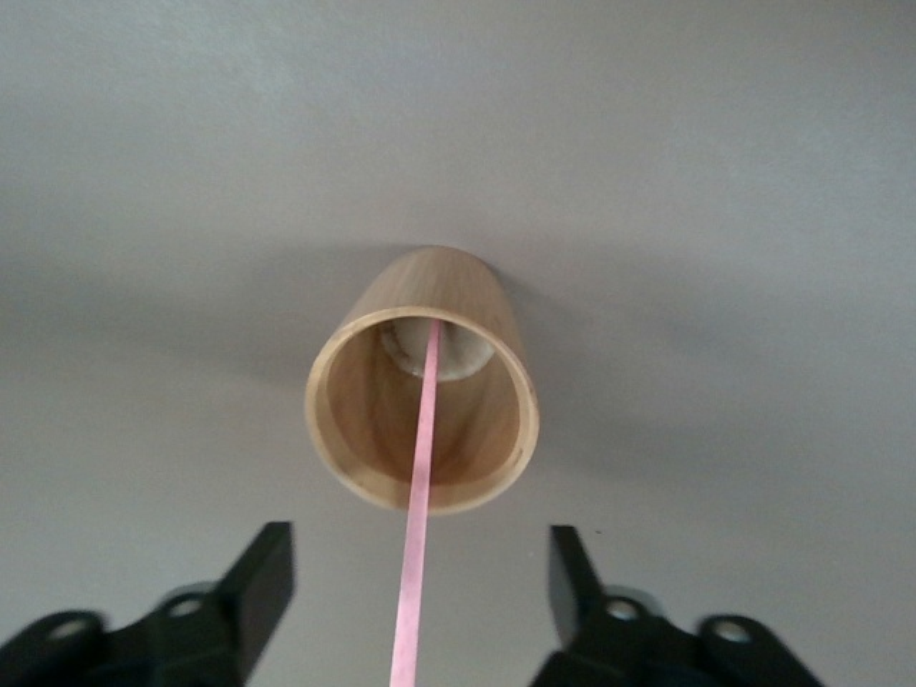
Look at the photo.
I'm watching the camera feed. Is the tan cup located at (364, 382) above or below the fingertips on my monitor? In the photo, the tan cup located at (364, 382) is above the fingertips.
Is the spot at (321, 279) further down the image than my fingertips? No.
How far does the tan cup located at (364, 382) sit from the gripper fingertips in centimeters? The tan cup lies roughly 9.6 centimetres from the fingertips.
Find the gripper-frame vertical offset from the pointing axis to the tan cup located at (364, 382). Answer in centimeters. In the end effector's frame, the vertical correction needed to align with the tan cup located at (364, 382) is 3.4 centimetres up.
